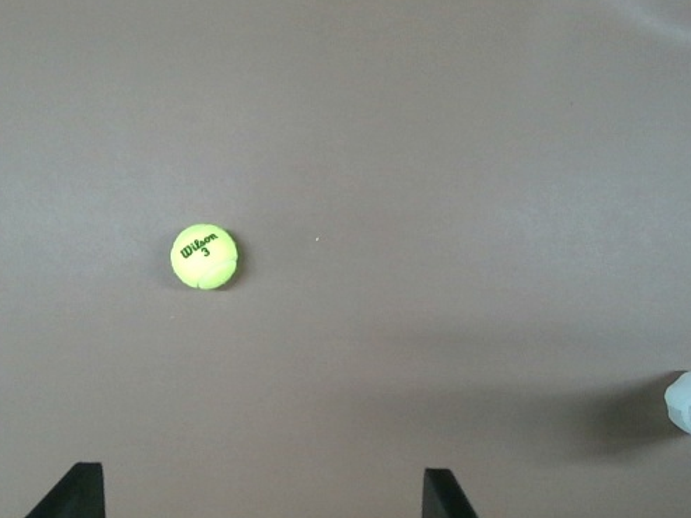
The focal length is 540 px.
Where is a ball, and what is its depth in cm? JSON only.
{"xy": [204, 251], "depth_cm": 54.7}
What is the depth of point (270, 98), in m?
0.602
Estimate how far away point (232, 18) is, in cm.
59.8
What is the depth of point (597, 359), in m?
0.618
